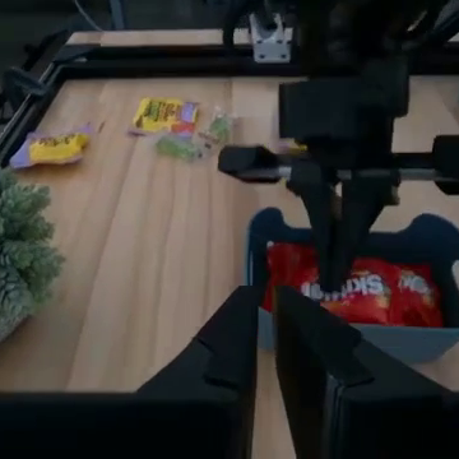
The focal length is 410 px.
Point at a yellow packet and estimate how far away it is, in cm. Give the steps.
Pixel: (165, 114)
Opposite edges: (135, 114), (196, 118)
Apparent span = √((196 − 135)² + (118 − 114)²) = 61 px
Physical span ≈ 7.7 cm
Distance = focal length × physical span ÷ apparent span = 410 × 7.7 ÷ 61 = 51.8 cm
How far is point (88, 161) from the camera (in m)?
0.46
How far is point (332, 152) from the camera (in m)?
0.24
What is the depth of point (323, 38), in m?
0.24
